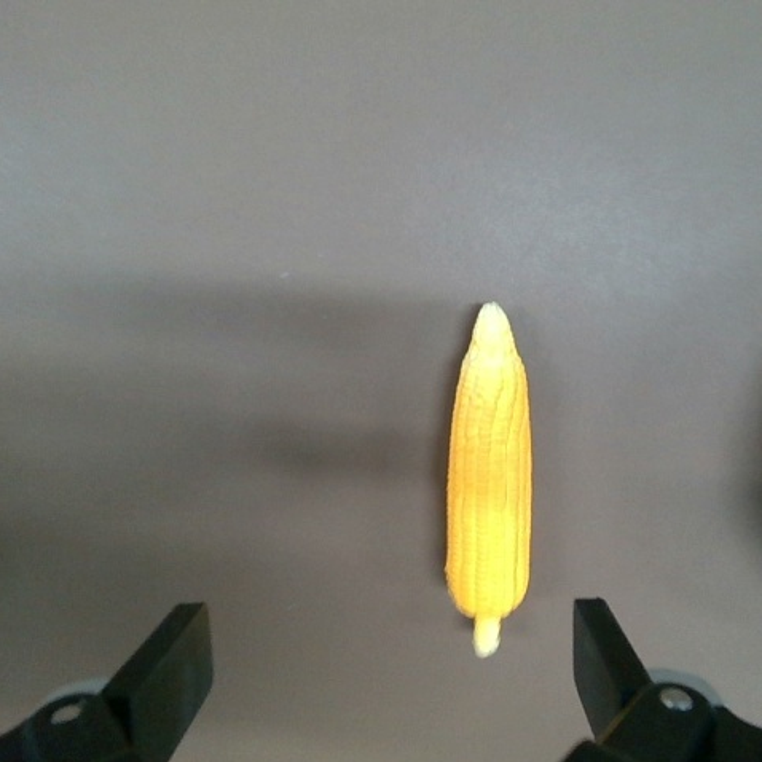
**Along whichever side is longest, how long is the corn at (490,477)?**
8.0in

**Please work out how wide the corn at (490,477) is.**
1.8in

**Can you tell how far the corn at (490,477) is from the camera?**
12.8in

